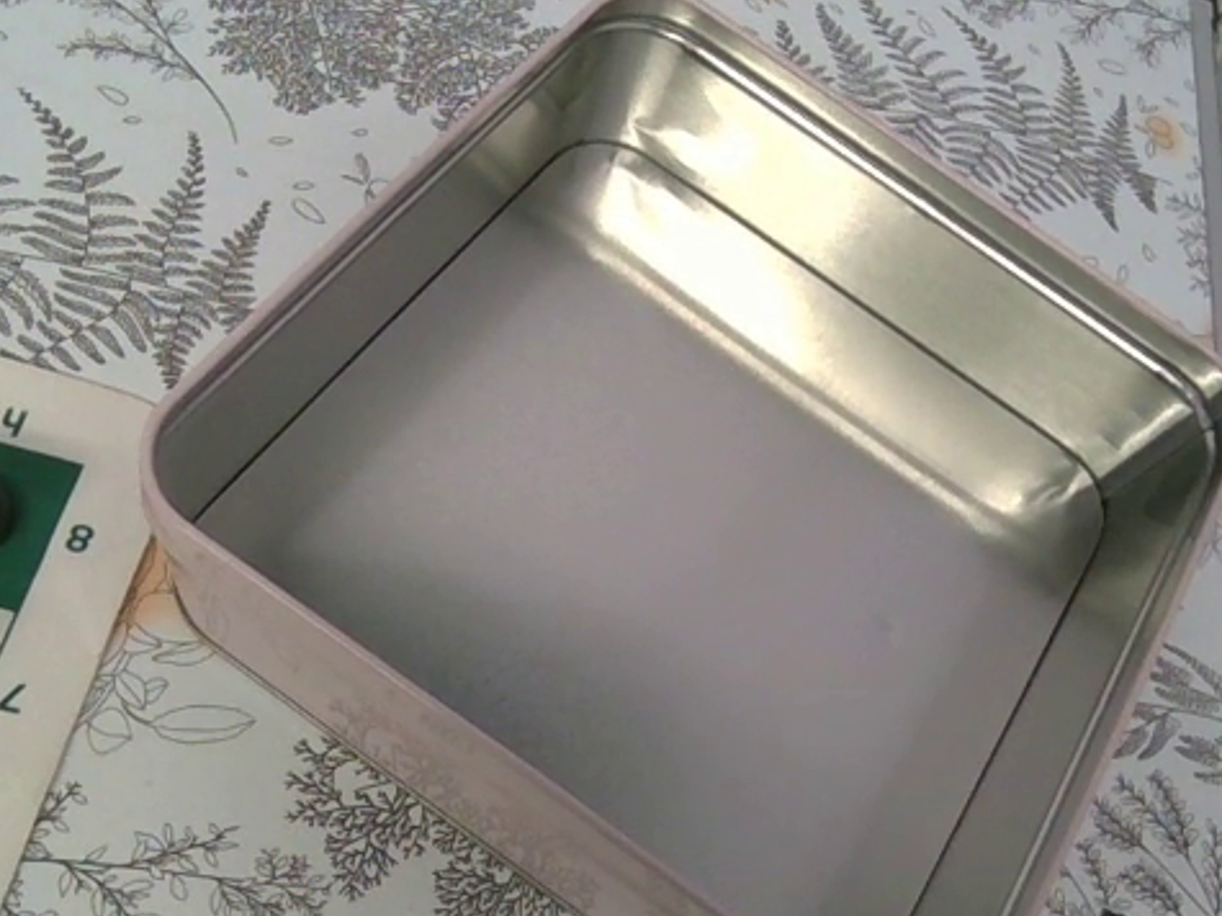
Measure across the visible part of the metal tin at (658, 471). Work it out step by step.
Real size ≈ 18.6 cm
Edge pixels: (331, 247), (1096, 772)
Apparent size = √((1096 − 331)² + (772 − 247)²) = 928 px
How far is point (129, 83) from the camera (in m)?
0.287
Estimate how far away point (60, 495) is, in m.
0.243
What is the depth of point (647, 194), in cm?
30.4
